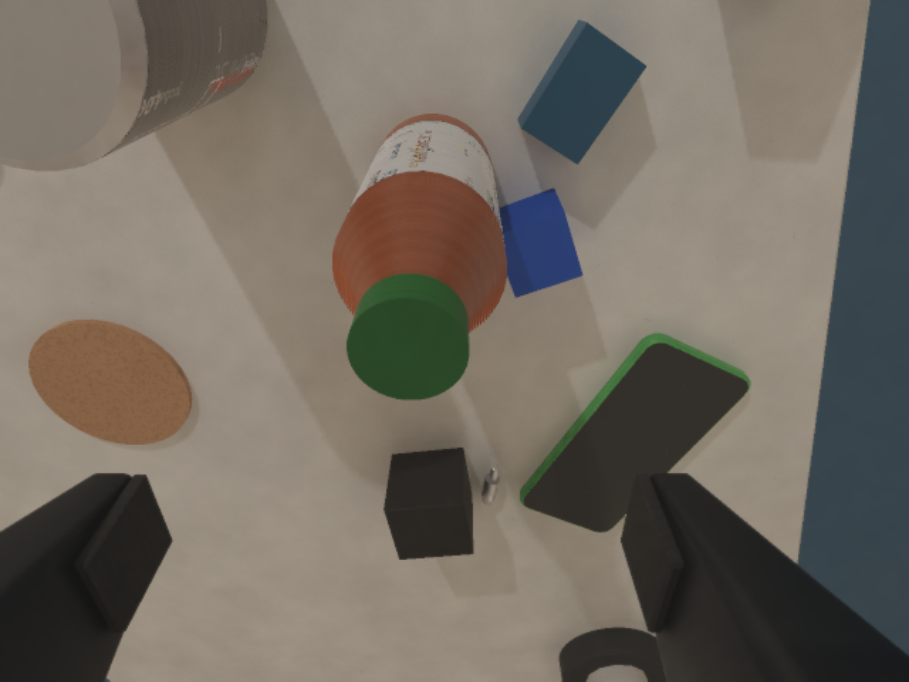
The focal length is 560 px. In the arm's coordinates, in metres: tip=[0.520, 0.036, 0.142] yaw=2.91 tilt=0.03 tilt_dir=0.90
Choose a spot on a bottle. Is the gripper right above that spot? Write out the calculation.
Bottle: pixel (421, 257)
Going straight down, the gripper lands at: (415, 338)
Error right in the image ≈ 0.000 m
Error up in the image ≈ 0.011 m
Image right, in the arm's axes = (cos(yaw), sin(yaw)) = (cos(2.91), sin(2.91)) = (-0.973, 0.230)
Image up, in the arm's axes = (-sin(yaw), cos(yaw)) = (-0.230, -0.973)
Move = error right * image right + error up * image up = 0.000 * (-0.973, 0.230) + 0.011 * (-0.230, -0.973) = (-0.003, -0.011) m
Goal = tip + move = (0.520, 0.036) + (-0.003, -0.011) = (0.517, 0.025) m
Distance to move = sqrt((-0.003)^2 + (-0.011)^2) = 0.011 m
Lined up (within 0.02 m)? 0.011 < 0.02, so yes
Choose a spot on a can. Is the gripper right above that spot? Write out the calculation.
Can: pixel (115, 71)
Going straight down, the gripper lands at: (415, 338)
Error right in the image ≈ -0.074 m
Error up in the image ≈ 0.053 m
Image right, in the arm's axes = (cos(yaw), sin(yaw)) = (cos(2.91), sin(2.91)) = (-0.973, 0.230)
Image up, in the arm's axes = (-sin(yaw), cos(yaw)) = (-0.230, -0.973)
Move = error right * image right + error up * image up = -0.074 * (-0.973, 0.230) + 0.053 * (-0.230, -0.973) = (0.060, -0.069) m
Goal = tip + move = (0.520, 0.036) + (0.060, -0.069) = (0.580, -0.033) m
Distance to move = sqrt(0.060^2 + (-0.069)^2) = 0.091 m
Lined up (within 0.02 m)? 0.091 >= 0.02, so no
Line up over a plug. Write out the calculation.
Plug: pixel (490, 485)
Going straight down, the gripper lands at: (415, 338)
Error right in the image ≈ 0.031 m
Error up in the image ≈ -0.198 m
Image right, in the arm's axes = (cos(yaw), sin(yaw)) = (cos(2.91), sin(2.91)) = (-0.973, 0.230)
Image up, in the arm's axes = (-sin(yaw), cos(yaw)) = (-0.230, -0.973)
Move = error right * image right + error up * image up = 0.031 * (-0.973, 0.230) + (-0.198) * (-0.230, -0.973) = (0.015, 0.200) m
Goal = tip + move = (0.520, 0.036) + (0.015, 0.200) = (0.535, 0.236) m
Distance to move = sqrt(0.015^2 + 0.200^2) = 0.201 m
Lined up to begin with (within 0.02 m)? 0.201 >= 0.02, so no
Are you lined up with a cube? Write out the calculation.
Cube: pixel (537, 243)
Going straight down, the gripper lands at: (415, 338)
Error right in the image ≈ 0.044 m
Error up in the image ≈ -0.024 m, ignoring height (the point only appears above the landing spot because of the viewpoint)
Image right, in the arm's axes = (cos(yaw), sin(yaw)) = (cos(2.91), sin(2.91)) = (-0.973, 0.230)
Image up, in the arm's axes = (-sin(yaw), cos(yaw)) = (-0.230, -0.973)
Move = error right * image right + error up * image up = 0.044 * (-0.973, 0.230) + (-0.024) * (-0.230, -0.973) = (-0.037, 0.033) m
Goal = tip + move = (0.520, 0.036) + (-0.037, 0.033) = (0.483, 0.069) m
Distance to move = sqrt((-0.037)^2 + 0.033^2) = 0.050 m
Lined up (within 0.02 m)? 0.050 >= 0.02, so no
